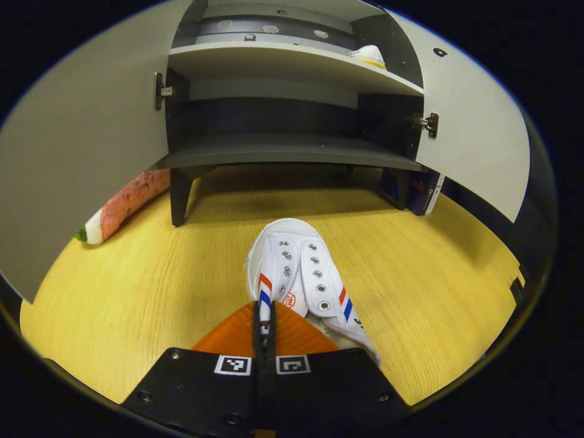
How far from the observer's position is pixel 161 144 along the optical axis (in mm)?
189

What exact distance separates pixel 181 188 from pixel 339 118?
0.500 meters

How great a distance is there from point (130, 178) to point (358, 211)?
14.87 inches

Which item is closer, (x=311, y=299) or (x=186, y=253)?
(x=311, y=299)

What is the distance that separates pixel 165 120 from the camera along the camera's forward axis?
0.185 m

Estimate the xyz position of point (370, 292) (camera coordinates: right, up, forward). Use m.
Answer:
(0.101, -0.101, 0.212)

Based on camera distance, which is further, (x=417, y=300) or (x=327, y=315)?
(x=417, y=300)

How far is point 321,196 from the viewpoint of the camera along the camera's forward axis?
42.6cm

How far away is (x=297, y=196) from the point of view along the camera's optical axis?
1.373 feet

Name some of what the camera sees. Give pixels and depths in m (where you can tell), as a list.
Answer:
- yellow wooden floor (149, 292): 0.171 m
- white shelf (265, 61)
- shoe cabinet (289, 146): 0.278 m

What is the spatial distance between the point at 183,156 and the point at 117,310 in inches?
9.49

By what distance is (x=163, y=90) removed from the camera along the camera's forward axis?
0.147 m

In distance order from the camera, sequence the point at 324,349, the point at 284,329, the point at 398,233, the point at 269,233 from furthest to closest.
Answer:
the point at 398,233 → the point at 269,233 → the point at 284,329 → the point at 324,349

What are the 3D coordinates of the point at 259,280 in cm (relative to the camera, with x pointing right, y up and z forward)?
(-2.6, -5.9, 15.4)

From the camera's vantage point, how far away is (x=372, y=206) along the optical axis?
15.94 inches

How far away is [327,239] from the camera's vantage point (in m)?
0.299

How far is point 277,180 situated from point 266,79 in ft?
1.026

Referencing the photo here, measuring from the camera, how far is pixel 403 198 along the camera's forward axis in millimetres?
382
